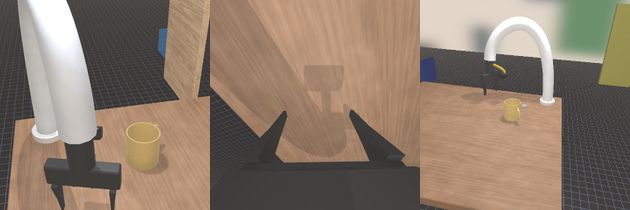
Measured in 3D, the distance from the spot at pixel (248, 105) to the spot at pixel (266, 54) is 105 mm.
The real-world distance between the spot at pixel (314, 44) and the spot at pixel (399, 140) is approximately 320 mm.
The spot at pixel (399, 140) sits 250 mm from the camera.
